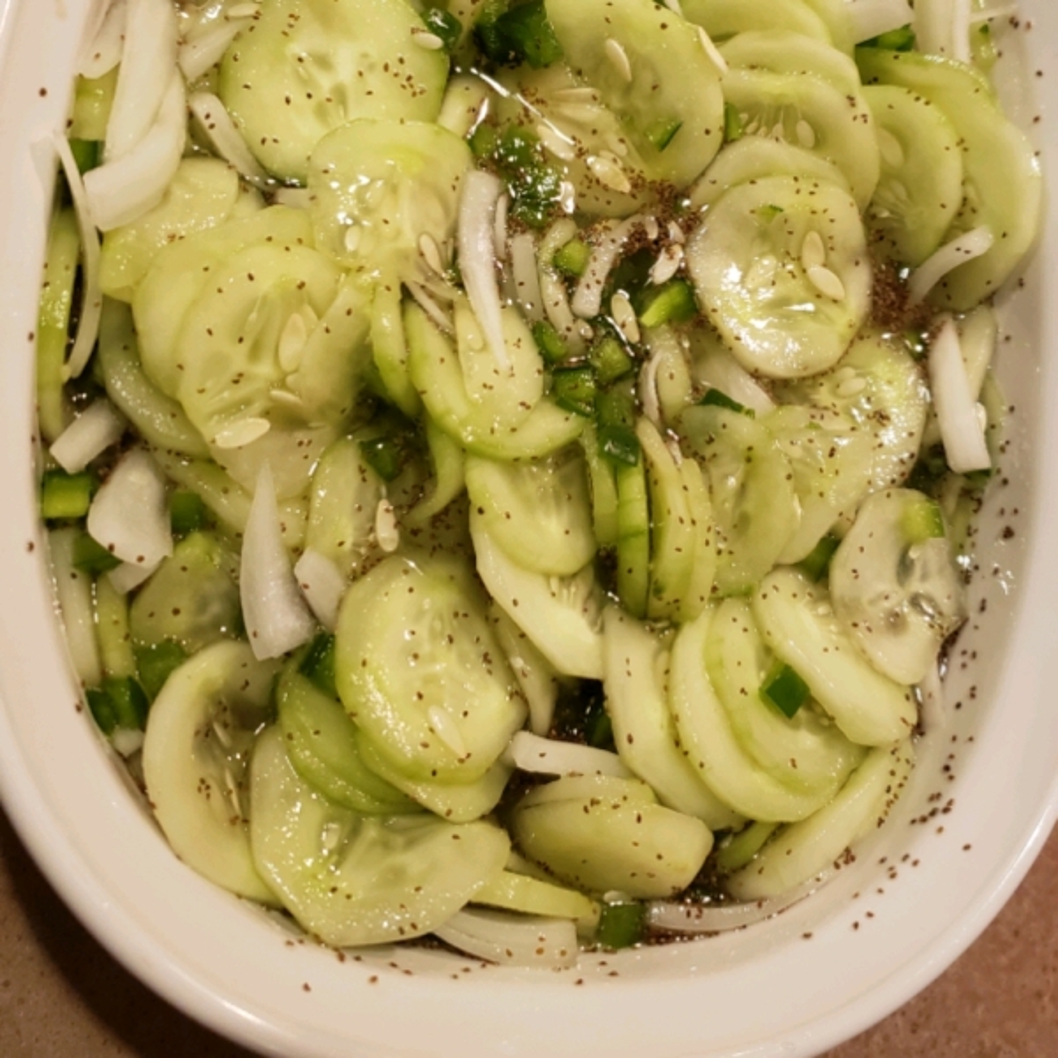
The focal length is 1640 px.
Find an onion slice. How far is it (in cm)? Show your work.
Location: (482, 256)
Edge pixels: (473, 170), (499, 369)
Size in the image = √((499 − 473)² + (369 − 170)²) = 201 px
Real size ≈ 3.8 cm
Distance from the camera = focal length × real size / size in the image = 1640 × 3.8 / 201 = 31.0 cm
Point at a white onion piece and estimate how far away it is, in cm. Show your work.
Location: (87, 263)
Edge pixels: (62, 136), (83, 369)
Size in the image = √((83 − 62)² + (369 − 136)²) = 234 px
Real size ≈ 4.1 cm
Distance from the camera = focal length × real size / size in the image = 1640 × 4.1 / 234 = 28.7 cm
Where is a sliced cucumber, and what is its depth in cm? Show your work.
Location: (208, 762)
Edge pixels: (208, 648), (210, 880)
Size in the image = √((210 − 208)² + (880 − 648)²) = 232 px
Real size ≈ 4.1 cm
Distance from the camera = focal length × real size / size in the image = 1640 × 4.1 / 232 = 29.0 cm
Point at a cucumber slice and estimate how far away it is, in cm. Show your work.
Location: (984, 168)
Edge pixels: (931, 55), (1009, 274)
Size in the image = √((1009 − 931)² + (274 − 55)²) = 232 px
Real size ≈ 4.6 cm
Distance from the camera = focal length × real size / size in the image = 1640 × 4.6 / 232 = 32.5 cm
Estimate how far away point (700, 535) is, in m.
0.30
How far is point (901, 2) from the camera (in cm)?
33.2
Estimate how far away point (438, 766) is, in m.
0.29
